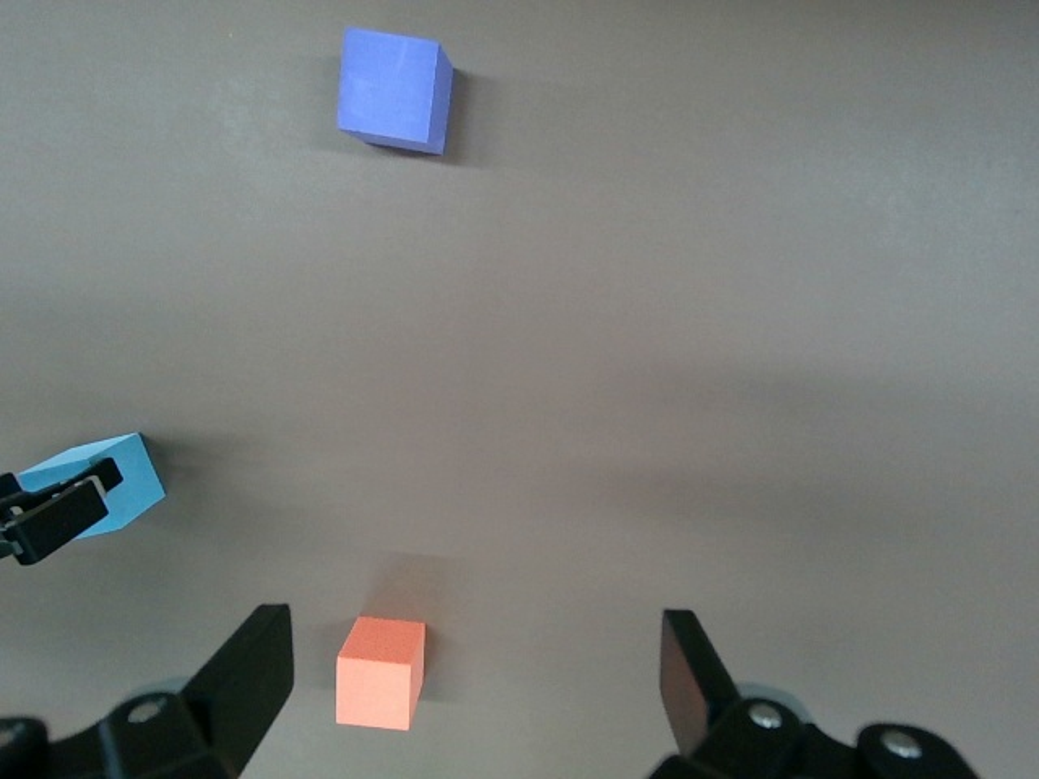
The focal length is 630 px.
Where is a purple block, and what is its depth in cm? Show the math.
Pixel: (393, 90)
Opposite edges: (337, 84), (450, 98)
Apparent size = √((450 − 337)² + (98 − 84)²) = 114 px
True size ≈ 7.5 cm
Depth = focal length × true size ÷ apparent size = 630 × 7.5 ÷ 114 = 41.4 cm
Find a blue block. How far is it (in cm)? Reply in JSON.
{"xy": [119, 481], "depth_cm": 46.4}
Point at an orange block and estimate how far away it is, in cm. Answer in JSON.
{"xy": [382, 672], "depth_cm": 49.9}
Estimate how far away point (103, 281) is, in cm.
48.2
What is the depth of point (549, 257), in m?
0.468
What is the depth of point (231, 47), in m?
0.440
